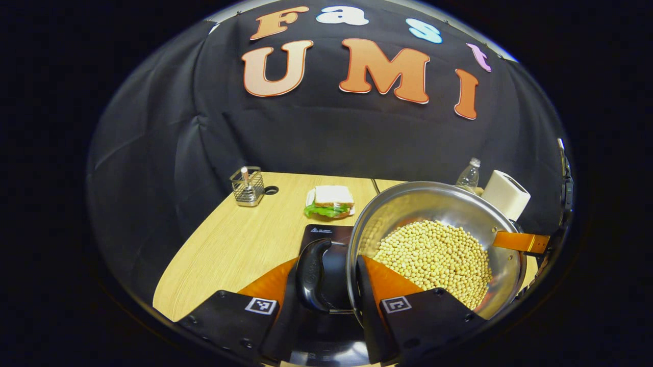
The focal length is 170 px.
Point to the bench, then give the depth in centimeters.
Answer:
[234, 250], 30.3 centimeters

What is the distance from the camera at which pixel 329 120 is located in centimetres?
57.3

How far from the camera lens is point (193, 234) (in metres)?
0.314

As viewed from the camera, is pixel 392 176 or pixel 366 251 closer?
pixel 366 251

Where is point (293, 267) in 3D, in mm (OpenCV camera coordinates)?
(-27, 78, 116)

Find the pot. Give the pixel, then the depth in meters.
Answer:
(438,244), 0.187 meters

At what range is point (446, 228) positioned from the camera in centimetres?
20.7

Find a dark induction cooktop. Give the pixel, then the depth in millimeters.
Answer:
(326,234), 317 millimeters

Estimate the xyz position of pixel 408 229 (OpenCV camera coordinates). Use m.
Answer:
(0.127, 0.078, 0.221)

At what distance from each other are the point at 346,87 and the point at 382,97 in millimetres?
142

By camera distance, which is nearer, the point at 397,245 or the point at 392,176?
the point at 397,245

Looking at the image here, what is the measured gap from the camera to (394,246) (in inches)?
7.75

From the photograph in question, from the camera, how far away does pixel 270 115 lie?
57.4 centimetres

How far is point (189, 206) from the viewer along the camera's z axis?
0.526m

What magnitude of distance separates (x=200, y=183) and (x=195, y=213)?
6.25 inches

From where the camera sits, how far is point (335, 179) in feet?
2.106

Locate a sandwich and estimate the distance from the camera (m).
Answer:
(331, 201), 0.431 m

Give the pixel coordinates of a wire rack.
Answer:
[247, 186]

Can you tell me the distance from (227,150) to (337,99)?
1.832 feet

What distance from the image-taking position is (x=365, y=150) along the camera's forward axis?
0.630 metres

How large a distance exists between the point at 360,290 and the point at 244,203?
17.74 inches

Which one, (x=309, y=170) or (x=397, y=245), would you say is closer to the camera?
(x=397, y=245)
